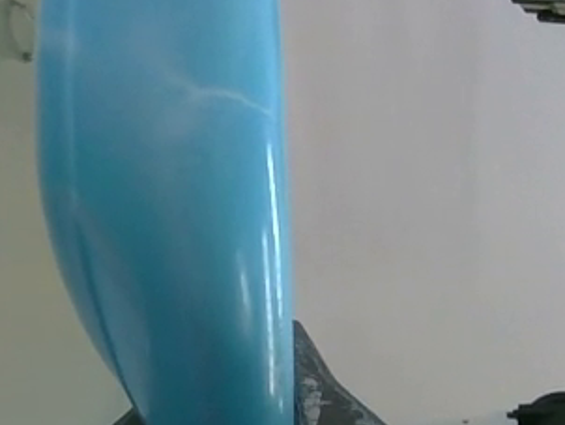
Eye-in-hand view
A straight line from point (414,298) to the flat blue lid seen at (167,161) would be 875 millimetres long.
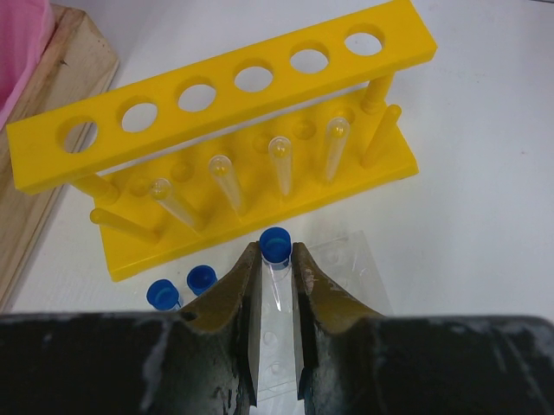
A straight line from point (441,258) to the yellow tube rack seen at (234,95) would be 177 millimetres long.
